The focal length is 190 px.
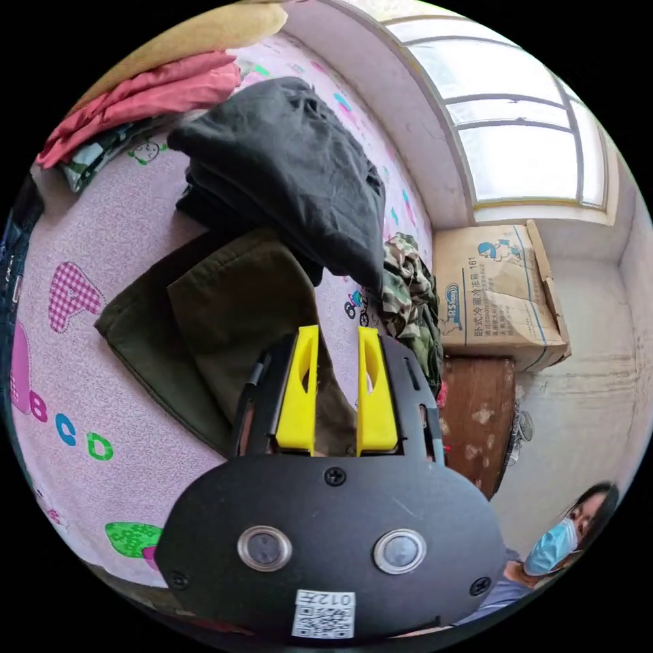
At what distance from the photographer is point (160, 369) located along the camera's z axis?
198 millimetres

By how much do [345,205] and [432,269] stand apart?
1605mm

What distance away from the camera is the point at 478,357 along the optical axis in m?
1.150

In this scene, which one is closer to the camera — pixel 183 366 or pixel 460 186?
pixel 183 366

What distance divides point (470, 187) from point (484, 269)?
0.928 metres

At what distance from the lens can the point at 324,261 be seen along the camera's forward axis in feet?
0.901

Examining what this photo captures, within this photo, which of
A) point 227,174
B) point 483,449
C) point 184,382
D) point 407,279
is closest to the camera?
point 227,174

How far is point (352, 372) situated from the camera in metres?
0.569

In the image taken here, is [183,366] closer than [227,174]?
No

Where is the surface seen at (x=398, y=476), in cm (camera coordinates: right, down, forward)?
(2.1, 4.4, 4.7)

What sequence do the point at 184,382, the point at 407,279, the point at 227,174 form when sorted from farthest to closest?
the point at 407,279, the point at 184,382, the point at 227,174

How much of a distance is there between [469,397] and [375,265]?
1.344m

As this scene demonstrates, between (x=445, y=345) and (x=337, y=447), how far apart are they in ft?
3.760

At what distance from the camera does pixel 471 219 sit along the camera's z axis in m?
1.406

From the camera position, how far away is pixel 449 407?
116.1 cm

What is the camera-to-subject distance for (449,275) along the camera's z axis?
4.467ft

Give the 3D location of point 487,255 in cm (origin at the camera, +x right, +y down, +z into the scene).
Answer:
(131.8, -64.8, 120.6)

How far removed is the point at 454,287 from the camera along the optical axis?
1.307 metres

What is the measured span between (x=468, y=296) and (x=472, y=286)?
103mm

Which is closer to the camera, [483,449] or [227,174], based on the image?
[227,174]

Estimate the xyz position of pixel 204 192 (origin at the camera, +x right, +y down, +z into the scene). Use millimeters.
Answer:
(-173, -191, 186)

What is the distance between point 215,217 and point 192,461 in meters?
0.390

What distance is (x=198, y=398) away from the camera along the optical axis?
9.42 inches
